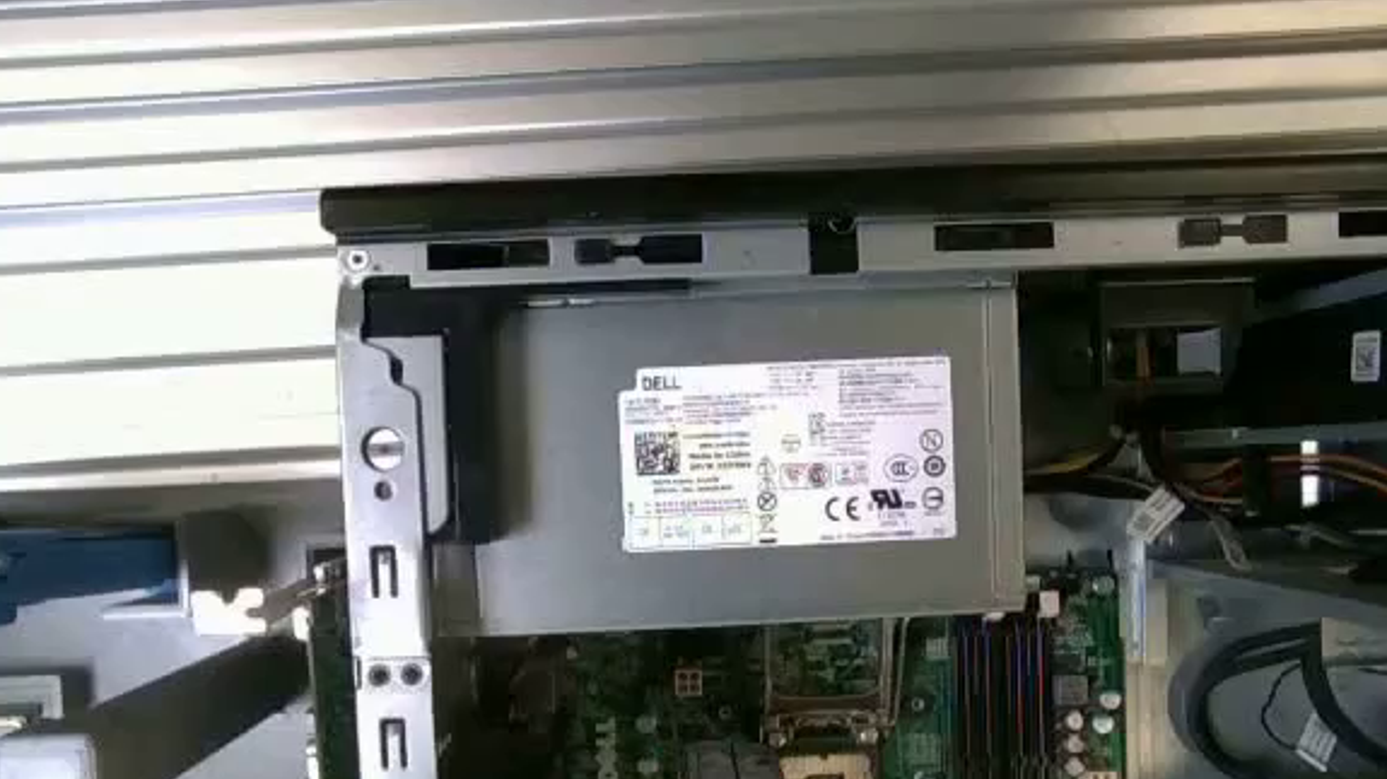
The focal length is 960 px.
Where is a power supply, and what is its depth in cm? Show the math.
Location: (739, 454)
Endpoints: (498, 464), (1018, 448)
Apparent span = √((1018 - 498)² + (464 - 448)²) = 520 px
True span ≈ 12.2 cm
Distance = focal length · true span / apparent span = 960 · 12.2 / 520 = 22.5 cm
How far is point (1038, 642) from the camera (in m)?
0.365
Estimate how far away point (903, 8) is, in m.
0.366
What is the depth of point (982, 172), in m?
0.212
